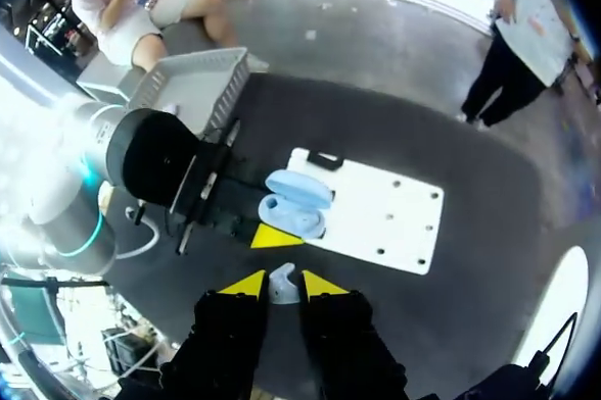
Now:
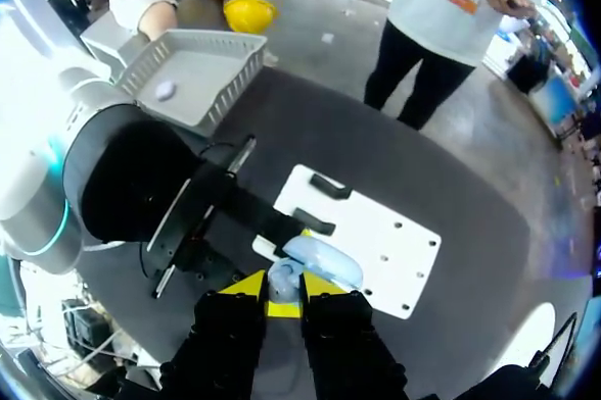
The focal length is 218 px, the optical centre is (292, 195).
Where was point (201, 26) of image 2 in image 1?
[189, 49]
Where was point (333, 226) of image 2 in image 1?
[333, 192]
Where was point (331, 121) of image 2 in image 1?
[318, 106]
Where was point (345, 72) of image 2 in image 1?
[335, 64]
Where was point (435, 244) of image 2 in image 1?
[438, 196]
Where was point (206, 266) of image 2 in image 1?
[216, 215]
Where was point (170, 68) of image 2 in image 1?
[168, 93]
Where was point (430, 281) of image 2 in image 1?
[441, 233]
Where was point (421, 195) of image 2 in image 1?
[414, 153]
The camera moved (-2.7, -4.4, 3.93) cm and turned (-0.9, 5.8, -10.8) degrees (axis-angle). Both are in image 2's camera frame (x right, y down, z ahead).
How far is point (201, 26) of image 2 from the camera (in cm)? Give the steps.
Match in image 1: (189, 49)
Lens distortion: too large to triangulate
Depth ~ 66.9 cm
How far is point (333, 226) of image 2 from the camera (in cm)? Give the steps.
Match in image 1: (333, 192)
Lens distortion: small
Without the rotation = (333, 192) rotated by (0.9, -5.8, 10.8) degrees = (311, 194)
Disparity in y = 194 - 226 = -32 px
Pixels from centre = 194 - 195 = -1 px
Depth = (focal length * move down - pixels from centre * move ahead) / disparity = (218 * (-4.4) - (-1) * 3.93) / (-32) = (-959.2 - (-3.93)) / (-32) = -955.27 / (-32) = 29.9 cm
